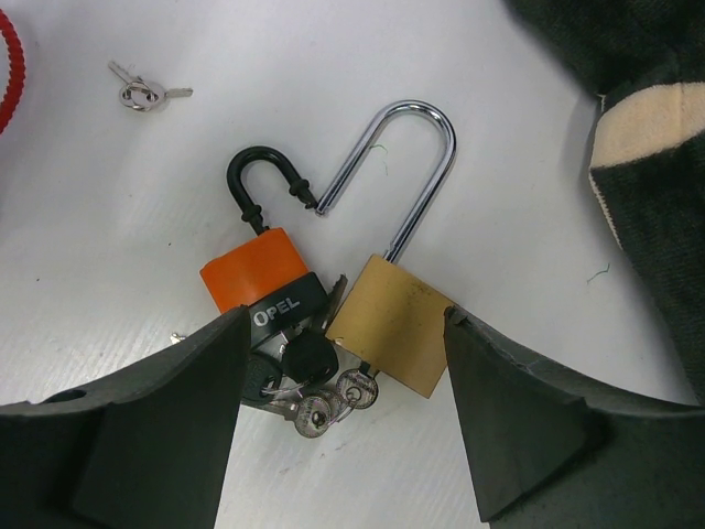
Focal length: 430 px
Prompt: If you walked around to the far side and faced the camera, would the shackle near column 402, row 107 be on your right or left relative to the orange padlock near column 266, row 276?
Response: left

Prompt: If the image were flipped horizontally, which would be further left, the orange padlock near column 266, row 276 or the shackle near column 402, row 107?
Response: the shackle

